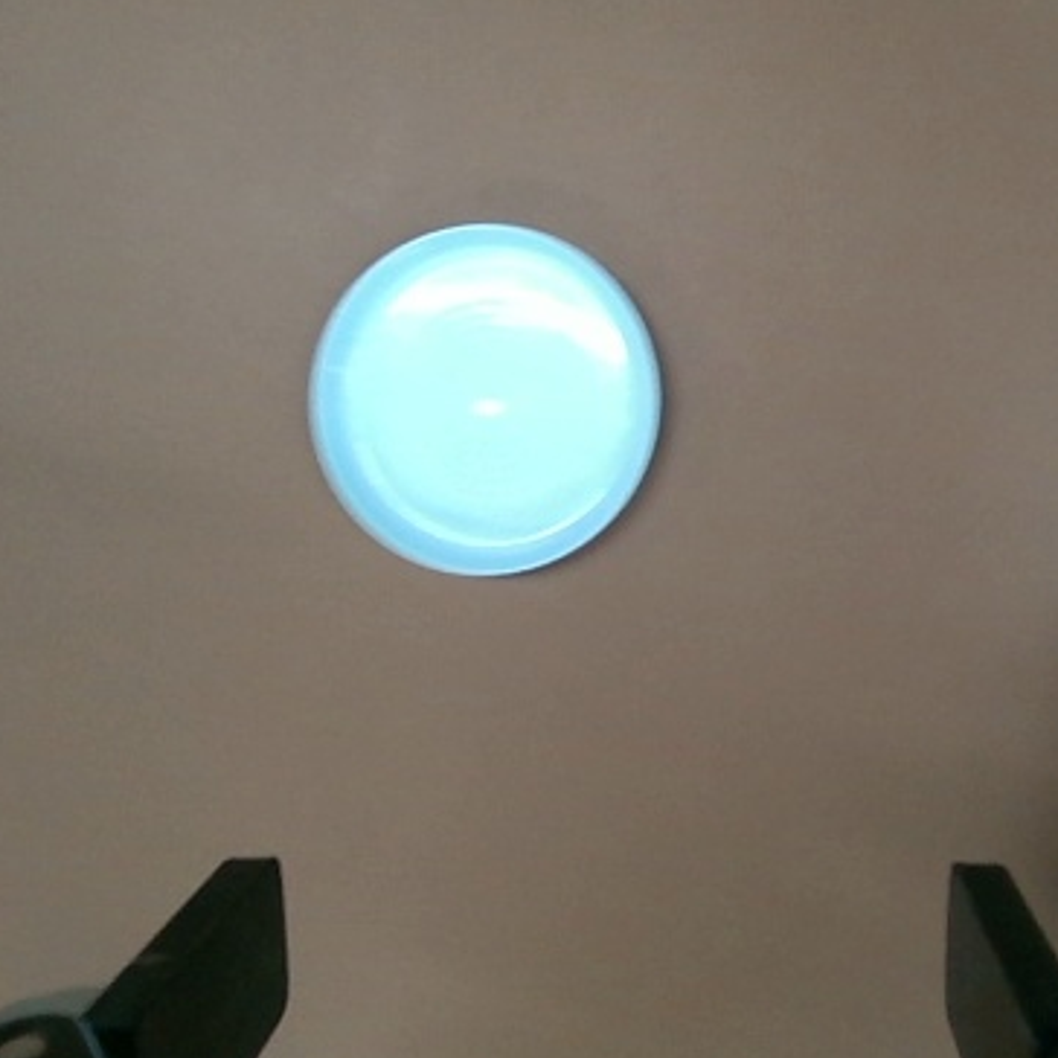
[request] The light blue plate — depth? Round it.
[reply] 0.60 m.
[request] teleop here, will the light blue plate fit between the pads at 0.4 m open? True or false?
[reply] True.
